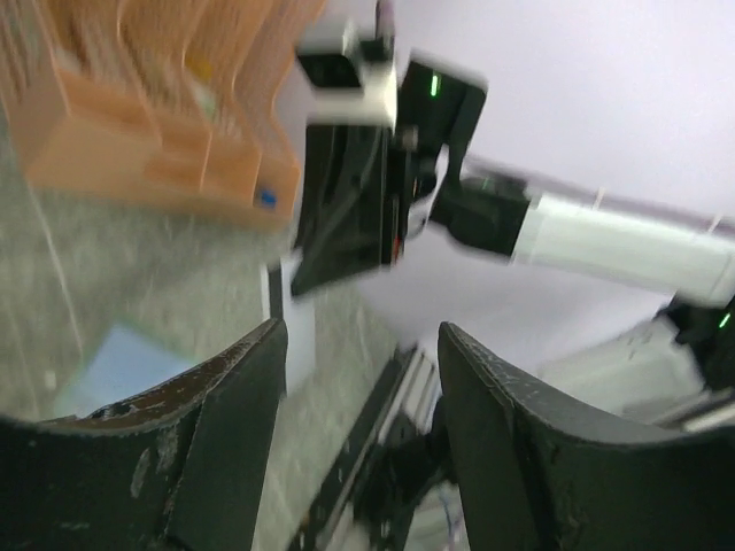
* **farther from viewpoint the spot at (x=443, y=282) vs the spot at (x=124, y=308):** the spot at (x=443, y=282)
* **d(the spot at (x=278, y=355), the spot at (x=443, y=282)):** 63.7 cm
* **the spot at (x=347, y=100) depth from viewpoint:** 30.5 cm
* **distant one of the spot at (x=417, y=282), the spot at (x=626, y=125):** the spot at (x=417, y=282)
